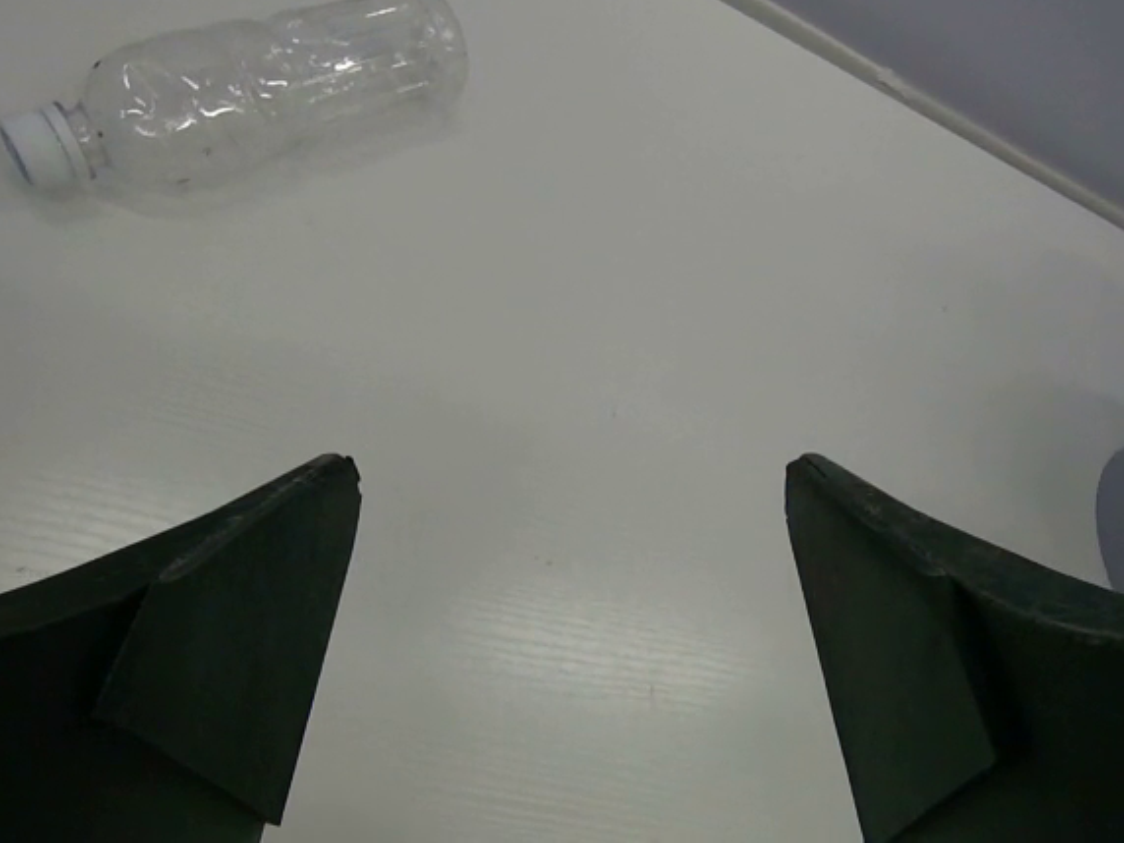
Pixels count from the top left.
how big is the bottle at (185, 107) lengthwise
Answer in cm. About 21.3 centimetres
I want to know how far the bottle at (185, 107) is from the camera. Answer in cm. About 33.4 centimetres
Can you estimate how wide the bottle at (185, 107) actually is? Answer in cm. About 6.5 centimetres
